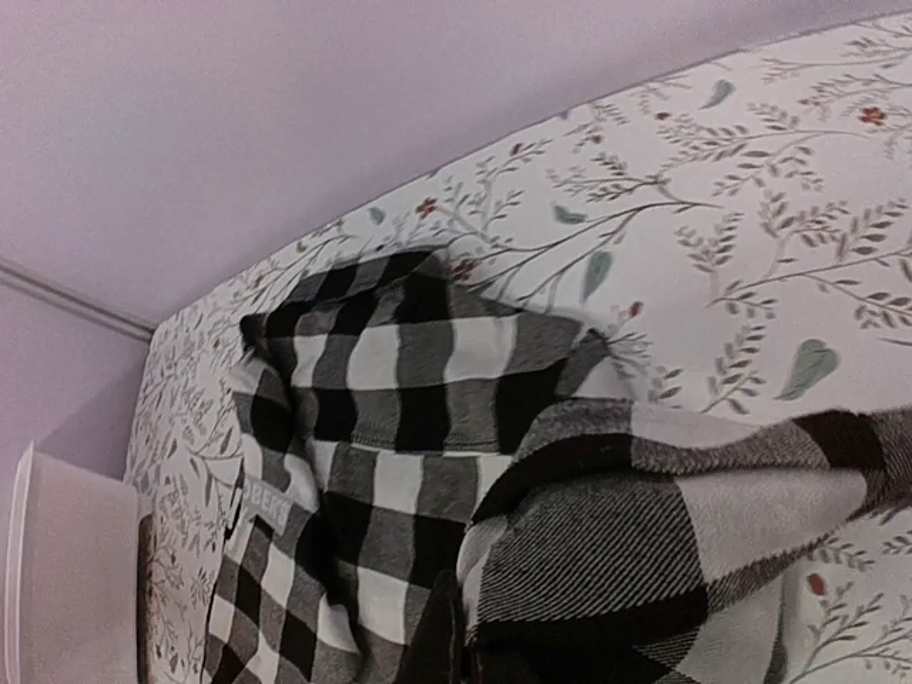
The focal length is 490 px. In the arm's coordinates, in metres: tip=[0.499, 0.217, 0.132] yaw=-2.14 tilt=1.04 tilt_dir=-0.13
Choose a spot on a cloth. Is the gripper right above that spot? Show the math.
Cloth: pixel (391, 388)
Going straight down, the gripper lands at: (637, 561)
Offset right in the image ≈ -0.133 m
Offset up in the image ≈ 0.108 m
Image right, in the arm's axes = (cos(yaw), sin(yaw)) = (cos(-2.14), sin(-2.14)) = (-0.539, -0.842)
Image up, in the arm's axes = (-sin(yaw), cos(yaw)) = (0.842, -0.539)
Move = offset right × image right + offset up × image up = -0.133 × (-0.539, -0.842) + 0.108 × (0.842, -0.539) = (0.163, 0.054) m
Target = tip + move = (0.499, 0.217) + (0.163, 0.054) = (0.662, 0.271) m
Distance to move = √(0.163² + 0.054²) = 0.172 m
Lined up (within 0.02 m)? 0.172 ≥ 0.02, so no
